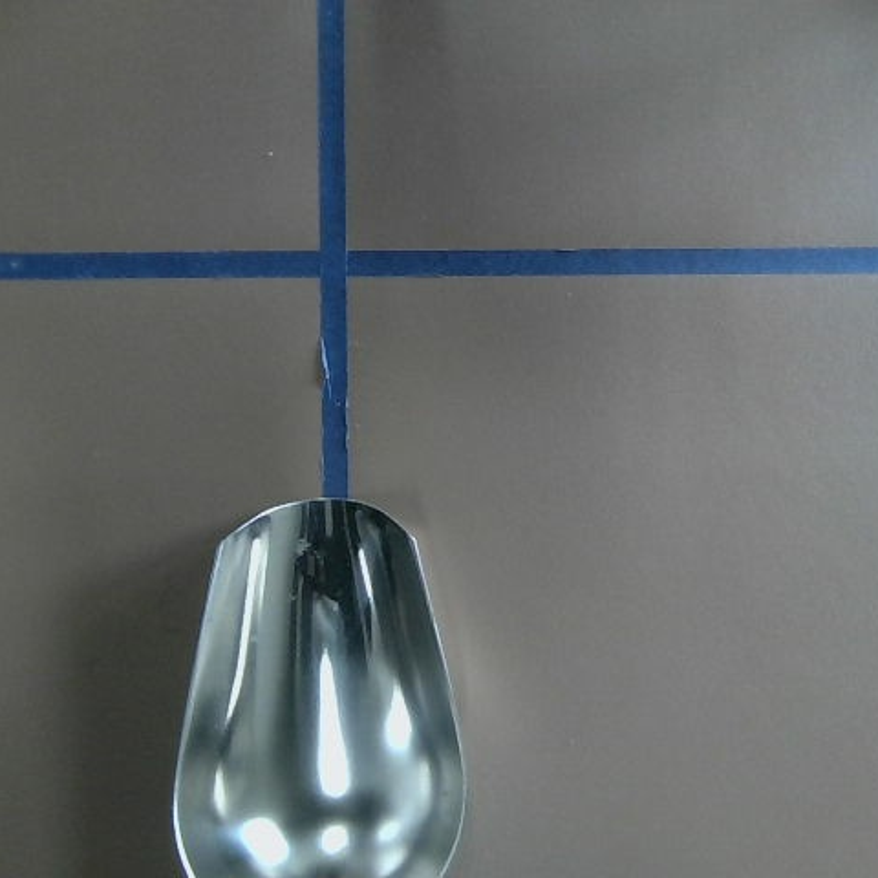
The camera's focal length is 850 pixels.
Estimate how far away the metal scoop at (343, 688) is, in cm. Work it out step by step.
Real span ≈ 9.0 cm
Edges: (191, 688), (449, 688)
Span in the image = 449 − 191 = 258 px
Depth = focal length × real span ÷ span in the image = 850 × 9.0 ÷ 258 = 29.7 cm
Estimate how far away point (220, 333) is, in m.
0.320
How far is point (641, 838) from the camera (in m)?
0.329
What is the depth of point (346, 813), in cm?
30.0
